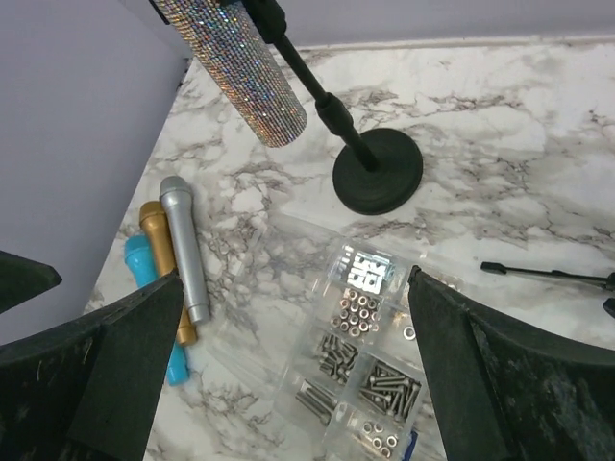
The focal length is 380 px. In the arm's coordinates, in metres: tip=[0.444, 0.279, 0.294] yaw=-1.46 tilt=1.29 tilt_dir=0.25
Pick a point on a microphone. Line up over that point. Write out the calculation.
Microphone: pixel (241, 67)
Spot straight below the gripper: (431, 343)
Offset right in the picture ≈ -0.040 m
Offset up in the picture ≈ 0.137 m
Picture right, in the arm's axes = (cos(yaw), sin(yaw)) = (cos(-1.46), sin(-1.46)) = (0.111, -0.994)
Picture up, in the arm's axes = (-sin(yaw), cos(yaw)) = (0.994, 0.111)
Move = offset right × picture right + offset up × picture up = -0.040 × (0.111, -0.994) + 0.137 × (0.994, 0.111) = (0.132, 0.055) m
Target = tip + move = (0.444, 0.279) + (0.132, 0.055) = (0.576, 0.334) m
Length of the move = √(0.132² + 0.055²) = 0.143 m
Already lined up (within 0.02 m)? 0.143 ≥ 0.02, so no
